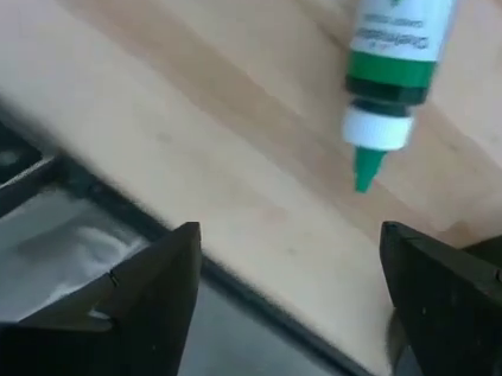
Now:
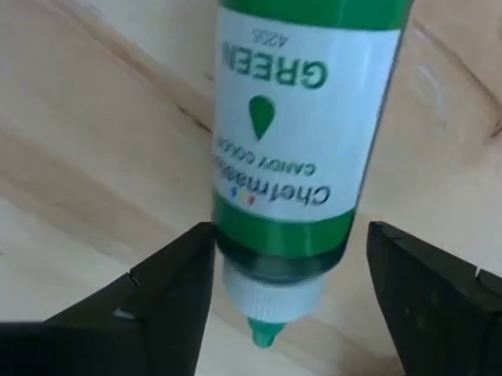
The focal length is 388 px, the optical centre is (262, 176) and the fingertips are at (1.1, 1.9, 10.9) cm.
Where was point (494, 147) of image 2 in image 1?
out of view
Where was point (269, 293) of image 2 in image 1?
[378, 121]
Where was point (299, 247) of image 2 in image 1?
[407, 78]
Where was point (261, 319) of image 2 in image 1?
[369, 145]
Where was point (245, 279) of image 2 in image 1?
[361, 113]
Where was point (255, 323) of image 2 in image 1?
[363, 153]
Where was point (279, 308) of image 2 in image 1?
[384, 135]
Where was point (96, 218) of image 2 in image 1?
[240, 107]
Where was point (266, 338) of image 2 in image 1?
[366, 179]
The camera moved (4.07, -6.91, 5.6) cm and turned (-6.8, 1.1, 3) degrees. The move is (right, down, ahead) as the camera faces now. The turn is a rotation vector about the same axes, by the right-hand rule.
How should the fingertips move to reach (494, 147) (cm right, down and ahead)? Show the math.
Match in image 1: out of view, so can't triangulate
Depth: about 10.0 cm
Right of the camera = (x - centre x) * depth / focal length = (494 - 262) * 10.0 / 388 = 6.0 cm
Down from the camera = (y - centre y) * depth / focal length = (147 - 176) * 10.0 / 388 = -0.7 cm
From the fingertips = (right, down, depth) - fingertips = (6.0, -0.7, 10.0) - (1.1, 1.9, 10.9) = (4.9, -2.6, -0.9) cm
Between the fingers? no
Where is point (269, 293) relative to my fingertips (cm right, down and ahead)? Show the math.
Match in image 1: (378, 121)
Lens distortion: small
Without the rotation = (378, 121) rotated by (6.8, -1.1, -3) degrees = (368, 67)
Disparity in y = 67 - 293 = -226 px
Pixels from centre = 67 - 176 = -109 px
Depth = (focal length * move down - pixels from centre * move ahead) / disparity = (388 * (-6.91) - (-109) * 5.6) / (-226) = (-2681.08 - (-610.4)) / (-226) = -2070.68 / (-226) = 9.2 cm
Right of the camera = (x - centre x) * depth / focal length = (269 - 262) * 9.2 / 388 = 0.2 cm
Down from the camera = (y - centre y) * depth / focal length = (293 - 176) * 9.2 / 388 = 2.8 cm
From the fingertips = (right, down, depth) - fingertips = (0.2, 2.8, 9.2) - (1.1, 1.9, 10.9) = (-0.9, 0.9, -1.7) cm
Between the fingers? yes
